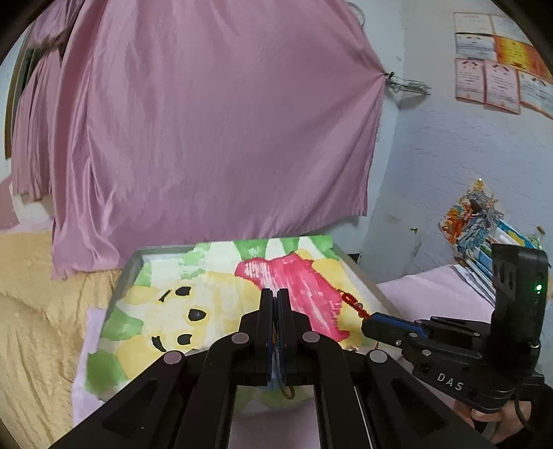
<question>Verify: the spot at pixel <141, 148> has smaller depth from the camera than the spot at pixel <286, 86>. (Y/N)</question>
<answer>Y</answer>
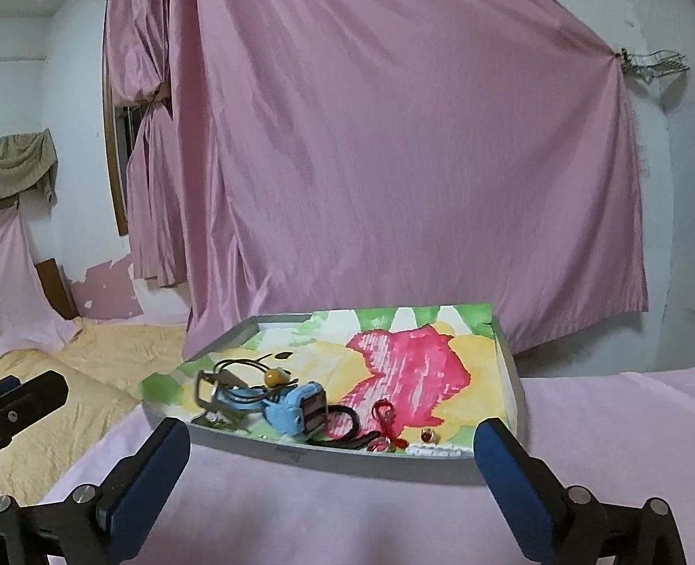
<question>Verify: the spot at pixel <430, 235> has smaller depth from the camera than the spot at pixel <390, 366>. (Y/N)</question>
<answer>N</answer>
